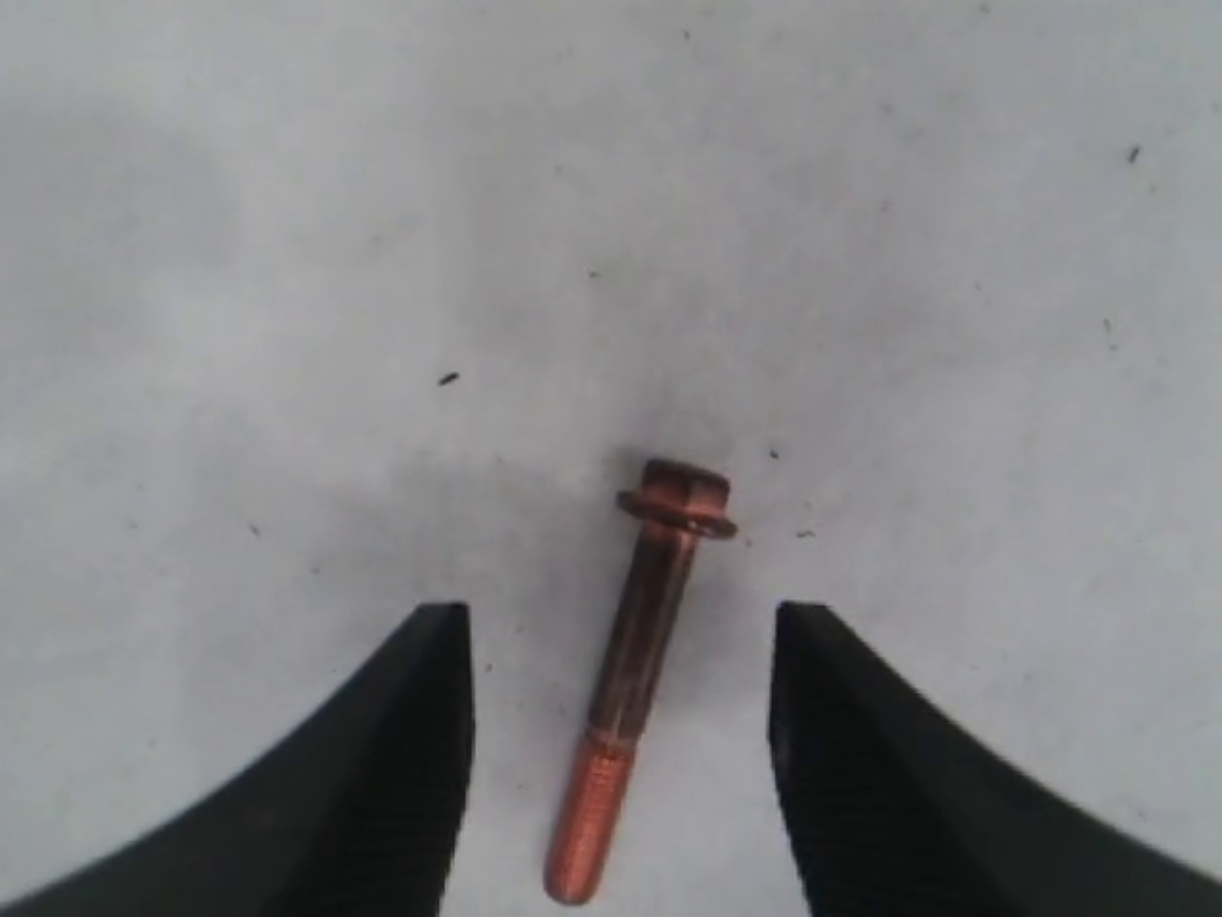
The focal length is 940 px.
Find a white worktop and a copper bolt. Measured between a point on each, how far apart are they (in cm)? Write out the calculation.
White worktop: at (289, 230), depth ≈ 15.2 cm
Copper bolt: at (640, 669), depth ≈ 15.0 cm
Offset across the image ≈ 9.0 cm
Depth offset = 15.2 − 15.0 = 0.2 cm
Total distance = √(offset across the image² + depth offset²) = √(9.0² + 0.2²) = 9.0 cm
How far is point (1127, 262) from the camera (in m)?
0.16
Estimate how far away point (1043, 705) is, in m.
0.16
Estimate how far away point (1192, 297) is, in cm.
16.5
